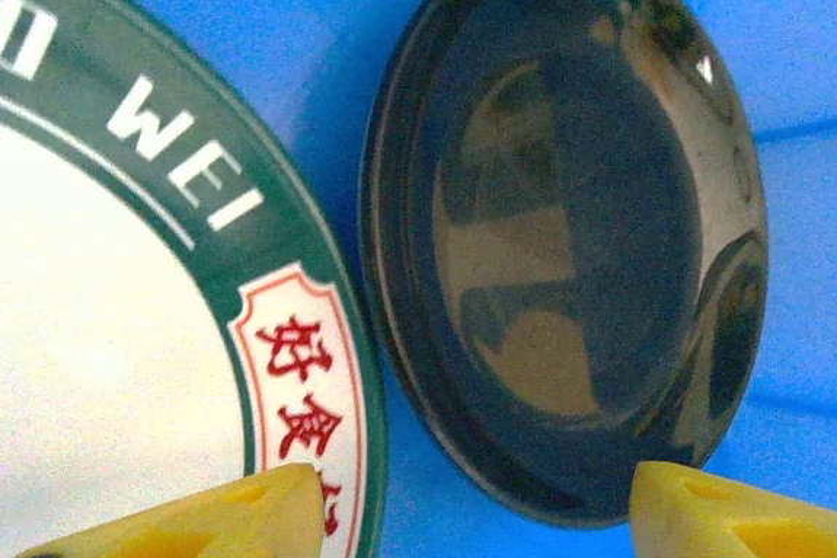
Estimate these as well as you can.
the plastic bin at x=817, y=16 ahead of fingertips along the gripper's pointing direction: 4.8 in
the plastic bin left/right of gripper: right
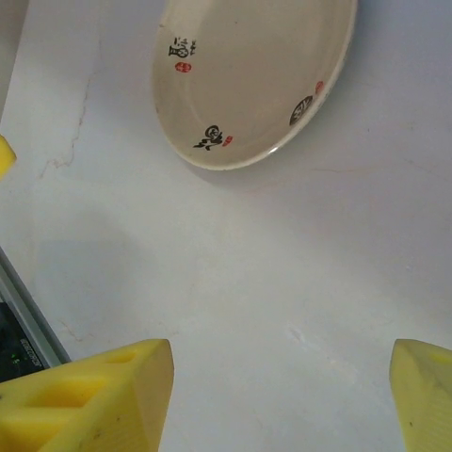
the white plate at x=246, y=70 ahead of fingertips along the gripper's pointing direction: 6.8 in
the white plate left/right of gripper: left
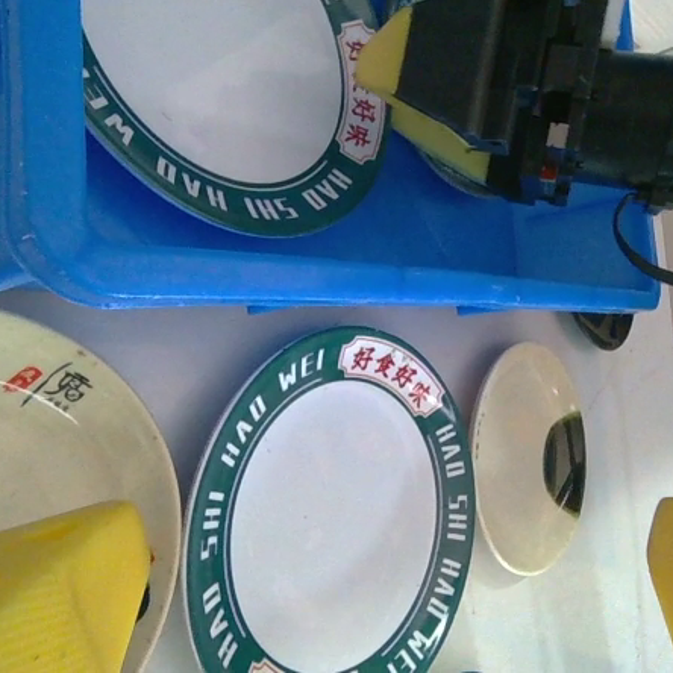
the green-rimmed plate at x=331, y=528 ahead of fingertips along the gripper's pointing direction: 5.3 in
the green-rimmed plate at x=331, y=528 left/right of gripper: left
